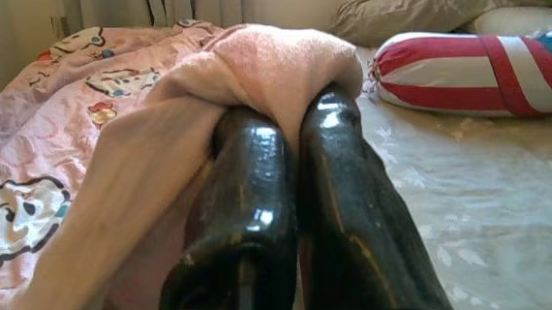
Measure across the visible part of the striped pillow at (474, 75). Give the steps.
Real span ≈ 18.6 cm
Edge pixels: (471, 34), (478, 114)
Span in pixels = √((478 − 471)² + (114 − 34)²) = 80 px
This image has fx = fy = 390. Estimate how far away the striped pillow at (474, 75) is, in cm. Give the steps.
Depth = focal length × real span ÷ span in pixels = 390 × 18.6 ÷ 80 = 90.7 cm
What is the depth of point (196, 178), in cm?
9.5
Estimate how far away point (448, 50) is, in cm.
88.4
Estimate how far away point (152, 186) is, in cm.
9.9
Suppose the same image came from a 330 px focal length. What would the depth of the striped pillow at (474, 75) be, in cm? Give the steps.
Depth = focal length × real span ÷ span in pixels = 330 × 18.6 ÷ 80 = 76.7 cm
